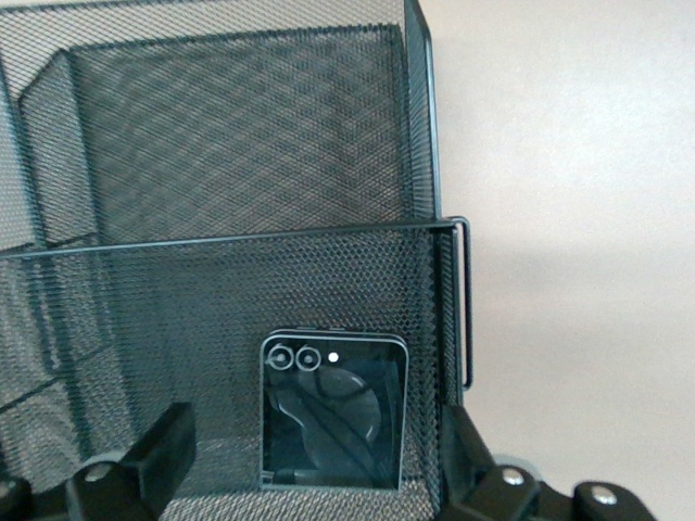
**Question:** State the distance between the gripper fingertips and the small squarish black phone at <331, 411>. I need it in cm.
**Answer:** 4.5 cm away.

